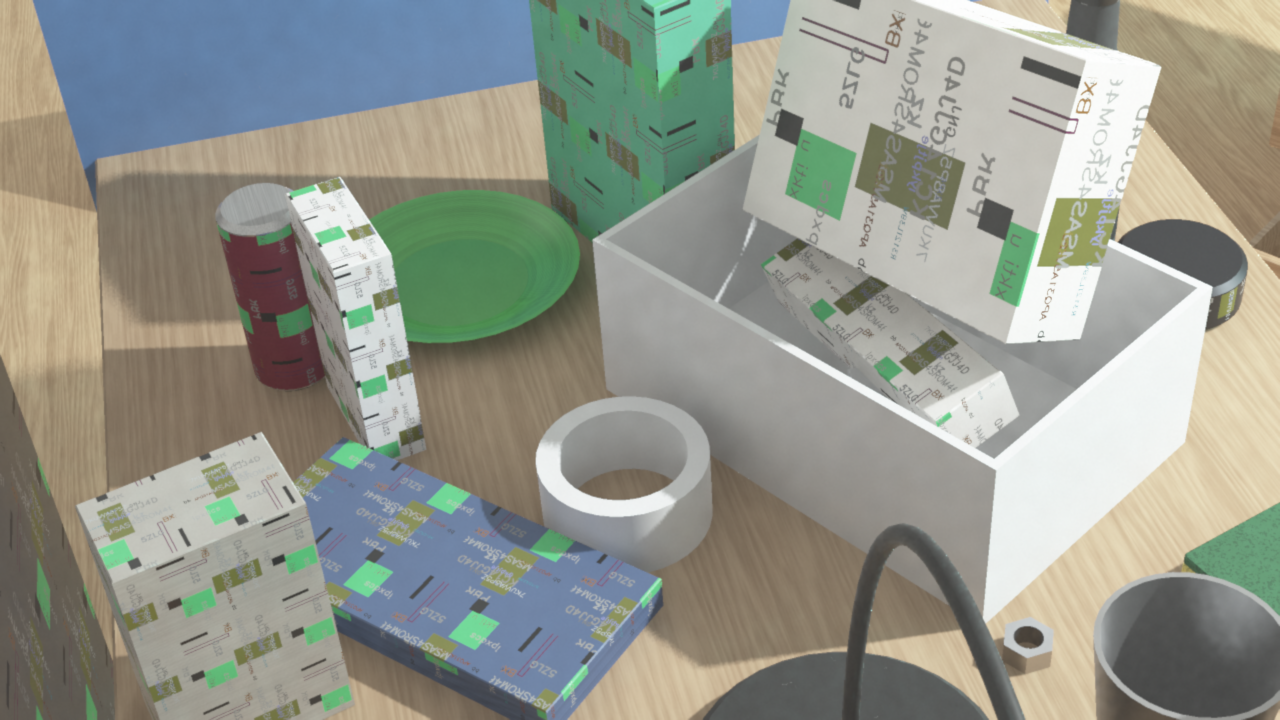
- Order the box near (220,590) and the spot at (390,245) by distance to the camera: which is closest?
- The box near (220,590).
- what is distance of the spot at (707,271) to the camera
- 1.219 m.
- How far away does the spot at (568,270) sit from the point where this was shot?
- 1.273 m.
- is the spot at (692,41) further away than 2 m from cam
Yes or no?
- No.
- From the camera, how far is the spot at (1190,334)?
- 1.068 m.
